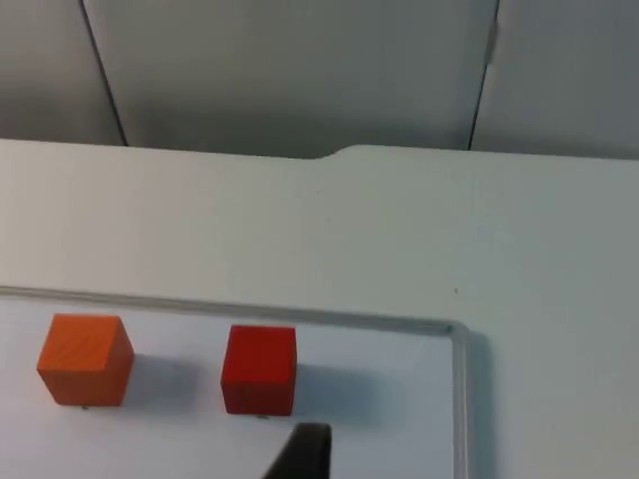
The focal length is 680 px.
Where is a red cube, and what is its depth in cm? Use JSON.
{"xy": [261, 367], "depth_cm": 49.7}
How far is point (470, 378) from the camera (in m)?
0.562
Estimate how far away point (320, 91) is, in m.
0.744
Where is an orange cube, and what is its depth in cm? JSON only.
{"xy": [86, 358], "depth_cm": 49.6}
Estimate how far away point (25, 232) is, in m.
0.653
